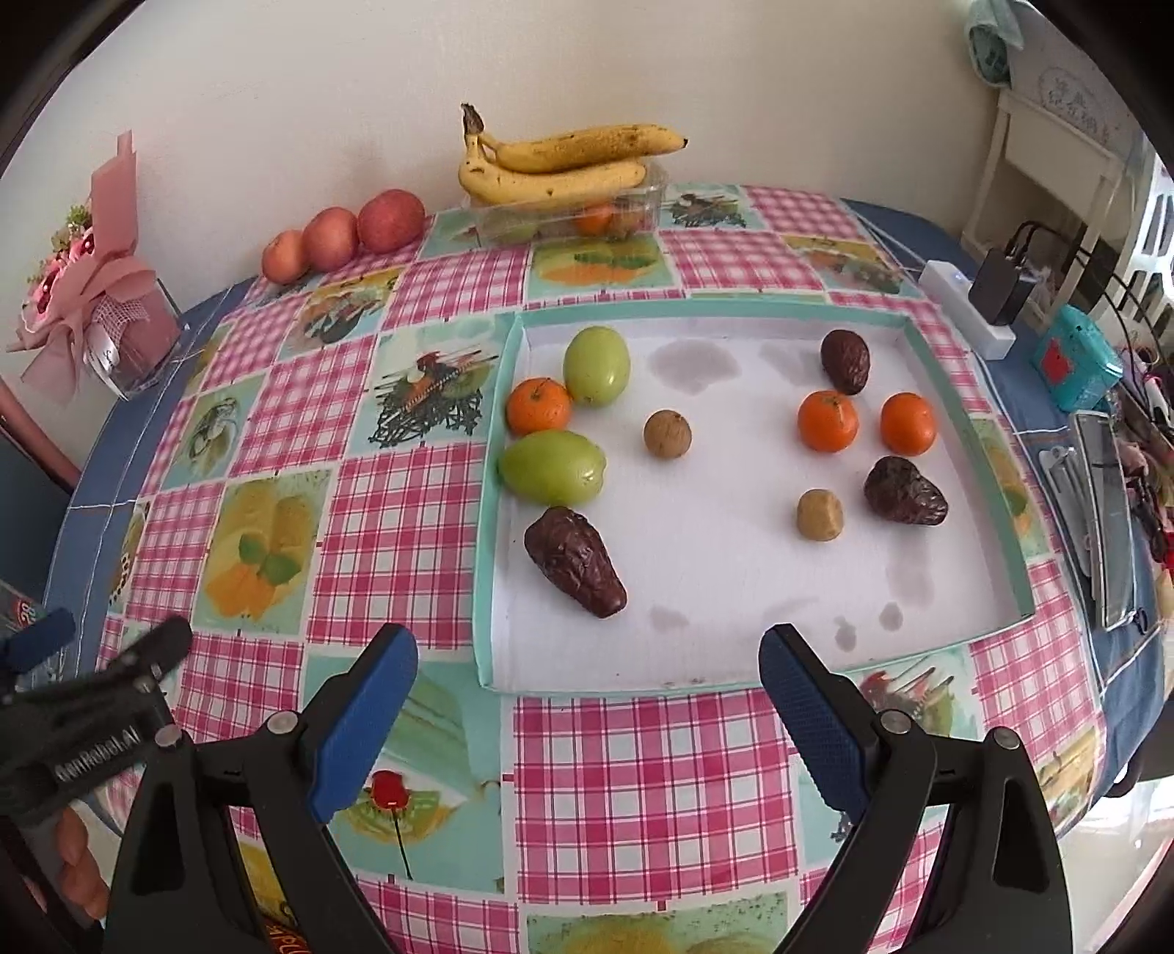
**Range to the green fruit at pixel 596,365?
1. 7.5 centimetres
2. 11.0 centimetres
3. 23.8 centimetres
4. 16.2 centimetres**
3

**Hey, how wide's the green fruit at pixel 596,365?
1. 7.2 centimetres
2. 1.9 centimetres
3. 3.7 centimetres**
3

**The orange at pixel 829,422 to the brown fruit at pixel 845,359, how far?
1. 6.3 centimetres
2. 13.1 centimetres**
1

